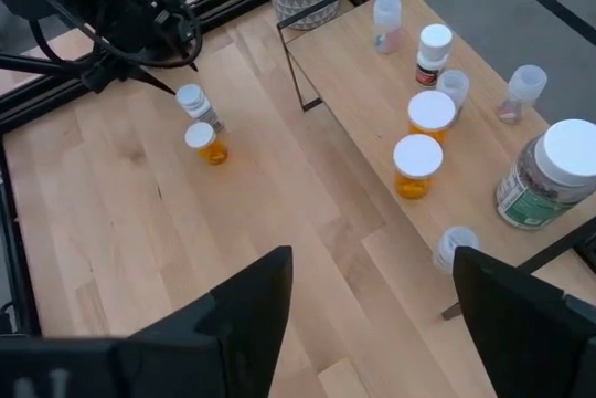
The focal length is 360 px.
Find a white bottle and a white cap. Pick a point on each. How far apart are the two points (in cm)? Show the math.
White bottle: at (191, 98), depth ~ 54.6 cm
White cap: at (574, 155), depth ~ 27.0 cm
Difference in the image plane ~ 42.2 cm
Depth difference = 54.6 - 27.0 = 27.6 cm
Distance = sqrt(difference in the image plane**2 + depth difference**2) = sqrt(42.2**2 + 27.6**2) = 50.4 cm
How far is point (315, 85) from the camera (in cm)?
45.7
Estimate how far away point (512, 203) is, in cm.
32.6
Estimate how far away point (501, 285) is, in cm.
7.9
